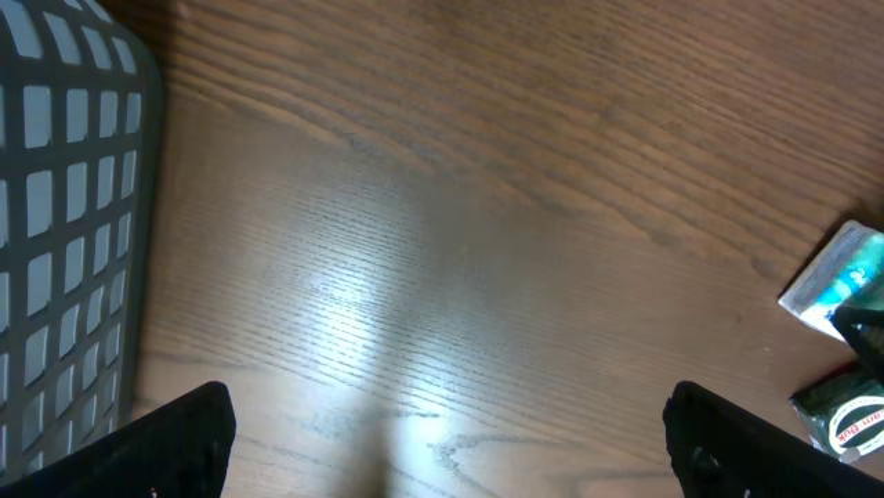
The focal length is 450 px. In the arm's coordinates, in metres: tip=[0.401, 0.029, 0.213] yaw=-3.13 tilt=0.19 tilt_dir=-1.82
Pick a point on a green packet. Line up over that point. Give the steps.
Green packet: pixel (839, 406)
Going straight down, the gripper lands at: (426, 214)
Error right in the image ≈ 0.317 m
Error up in the image ≈ -0.145 m
Image right, in the arm's axes = (cos(yaw), sin(yaw)) = (cos(-3.13), sin(-3.13)) = (-1.000, -0.012)
Image up, in the arm's axes = (-sin(yaw), cos(yaw)) = (0.012, -1.000)
Move = error right × image right + error up × image up = 0.317 × (-1.000, -0.012) + (-0.145) × (0.012, -1.000) = (-0.319, 0.141) m
Target = tip + move = (0.401, 0.029) + (-0.319, 0.141) = (0.082, 0.170) m
Length of the move = √((-0.319)² + 0.141²) = 0.349 m
Lined up to begin with (within 0.02 m)? 0.349 ≥ 0.02, so no
